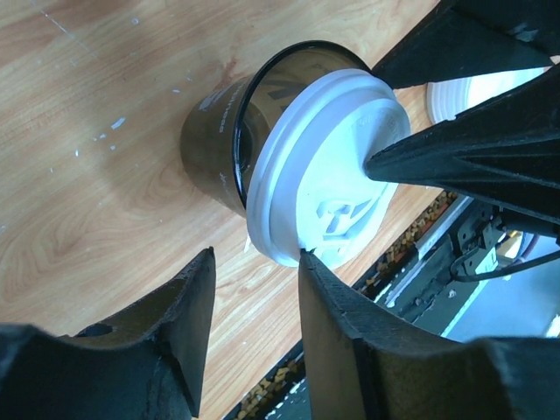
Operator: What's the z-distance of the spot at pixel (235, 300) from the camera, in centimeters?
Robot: 26.3 centimeters.
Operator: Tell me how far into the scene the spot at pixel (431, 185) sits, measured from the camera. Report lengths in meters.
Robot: 0.155 meters.
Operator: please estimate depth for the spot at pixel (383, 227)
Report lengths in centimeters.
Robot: 34.4 centimeters.
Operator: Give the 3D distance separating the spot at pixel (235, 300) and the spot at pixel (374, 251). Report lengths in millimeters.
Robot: 143 millimeters.
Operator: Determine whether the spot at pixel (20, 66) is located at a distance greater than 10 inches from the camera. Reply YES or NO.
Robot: NO.
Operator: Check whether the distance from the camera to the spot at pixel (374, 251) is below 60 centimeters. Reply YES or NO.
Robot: YES.
